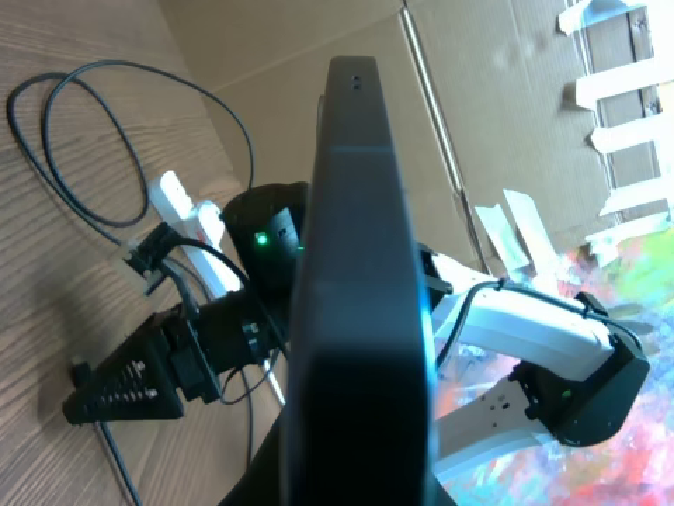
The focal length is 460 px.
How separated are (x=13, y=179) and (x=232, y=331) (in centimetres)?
22.6

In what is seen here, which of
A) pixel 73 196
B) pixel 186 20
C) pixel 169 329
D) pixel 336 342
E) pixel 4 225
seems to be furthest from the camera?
pixel 186 20

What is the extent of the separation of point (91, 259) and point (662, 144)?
3.499 ft

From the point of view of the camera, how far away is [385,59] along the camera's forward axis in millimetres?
911

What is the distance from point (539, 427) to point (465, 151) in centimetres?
64.3

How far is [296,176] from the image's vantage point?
98.6cm

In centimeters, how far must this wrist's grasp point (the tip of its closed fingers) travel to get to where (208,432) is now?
47.6

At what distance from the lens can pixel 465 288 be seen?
373 mm

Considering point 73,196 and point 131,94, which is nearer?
point 73,196

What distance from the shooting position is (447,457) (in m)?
0.485

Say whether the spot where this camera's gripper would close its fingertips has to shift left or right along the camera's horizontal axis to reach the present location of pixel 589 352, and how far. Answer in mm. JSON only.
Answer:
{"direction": "right", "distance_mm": 230}

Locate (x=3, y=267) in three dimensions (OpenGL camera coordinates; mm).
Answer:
(-247, -11, -328)

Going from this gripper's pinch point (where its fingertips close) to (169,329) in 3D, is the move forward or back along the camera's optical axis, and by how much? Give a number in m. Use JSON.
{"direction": "forward", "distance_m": 0.219}

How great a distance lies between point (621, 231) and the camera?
39.75 inches

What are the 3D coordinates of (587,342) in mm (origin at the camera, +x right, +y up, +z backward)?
(223, -79, -410)

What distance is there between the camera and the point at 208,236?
1.935 ft

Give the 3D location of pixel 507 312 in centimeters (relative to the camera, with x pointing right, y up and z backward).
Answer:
(14.4, -5.0, -38.8)

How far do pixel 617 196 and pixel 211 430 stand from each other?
93.4cm

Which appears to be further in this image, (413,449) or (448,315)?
(448,315)

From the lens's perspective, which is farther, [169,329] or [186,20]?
[186,20]

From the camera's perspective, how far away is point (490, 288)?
397mm

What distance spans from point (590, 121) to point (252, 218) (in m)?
0.883

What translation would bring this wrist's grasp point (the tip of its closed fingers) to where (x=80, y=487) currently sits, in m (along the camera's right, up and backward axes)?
(-0.184, -0.137, -0.230)

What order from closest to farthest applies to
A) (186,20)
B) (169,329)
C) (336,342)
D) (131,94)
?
(336,342) → (169,329) → (131,94) → (186,20)

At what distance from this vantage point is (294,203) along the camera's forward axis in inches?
12.52

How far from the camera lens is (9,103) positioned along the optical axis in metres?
0.390

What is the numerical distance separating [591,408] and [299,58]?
79.0 centimetres
